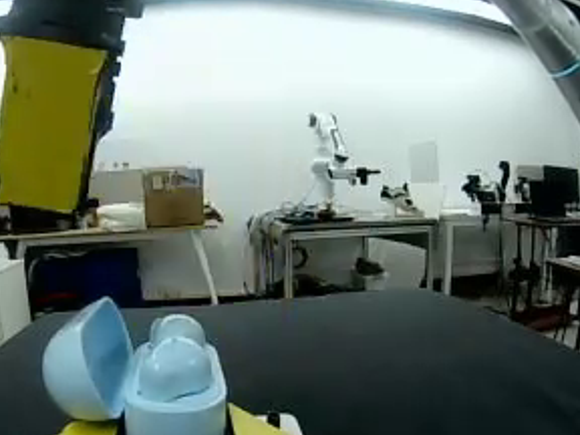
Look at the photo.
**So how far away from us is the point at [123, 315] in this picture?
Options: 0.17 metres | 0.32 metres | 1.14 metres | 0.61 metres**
0.61 metres

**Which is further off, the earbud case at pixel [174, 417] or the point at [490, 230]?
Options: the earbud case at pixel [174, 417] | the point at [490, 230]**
the point at [490, 230]

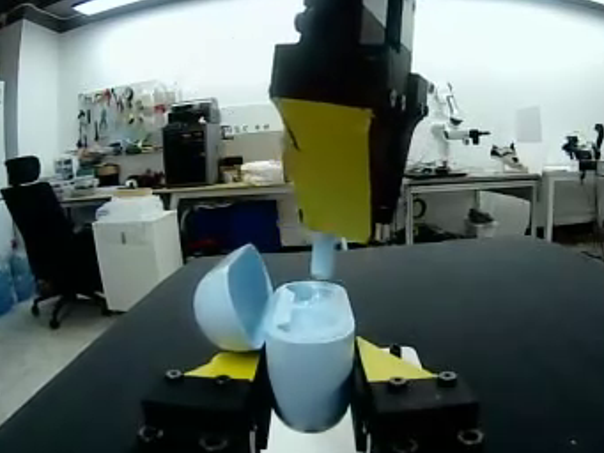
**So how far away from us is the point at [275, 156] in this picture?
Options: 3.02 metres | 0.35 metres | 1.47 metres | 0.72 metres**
3.02 metres

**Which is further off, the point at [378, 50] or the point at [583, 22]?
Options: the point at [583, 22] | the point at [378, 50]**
the point at [583, 22]

